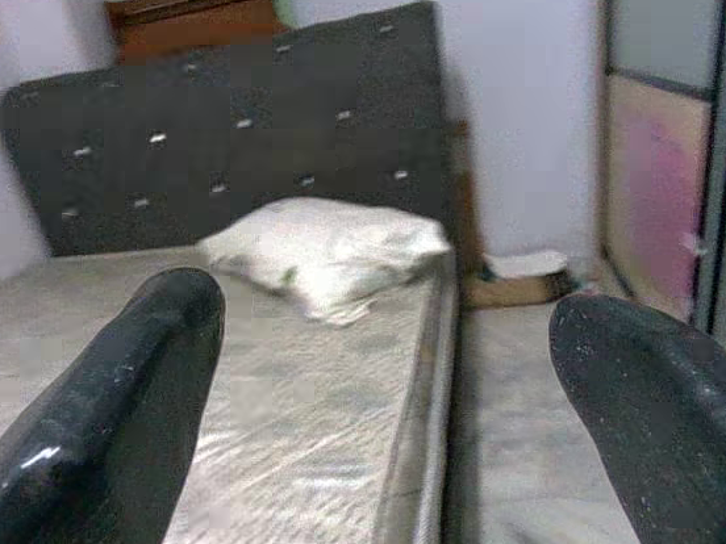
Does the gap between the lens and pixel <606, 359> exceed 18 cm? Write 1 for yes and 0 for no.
0
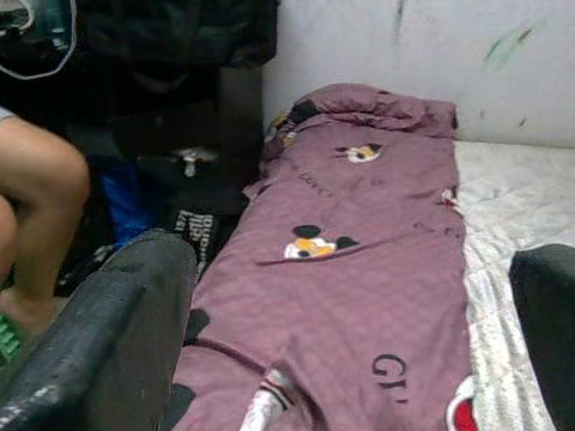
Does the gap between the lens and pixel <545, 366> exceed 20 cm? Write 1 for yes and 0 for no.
0
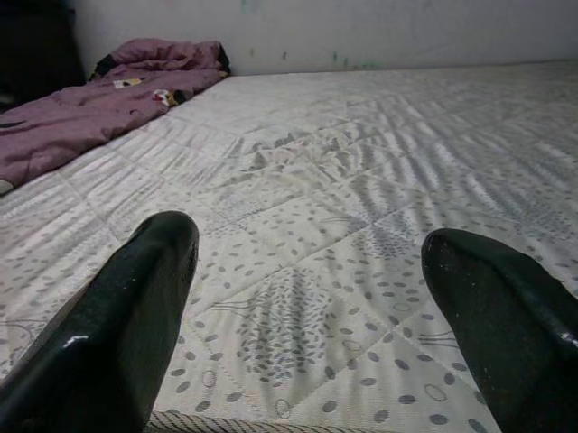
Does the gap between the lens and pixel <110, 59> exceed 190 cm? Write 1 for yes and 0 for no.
0
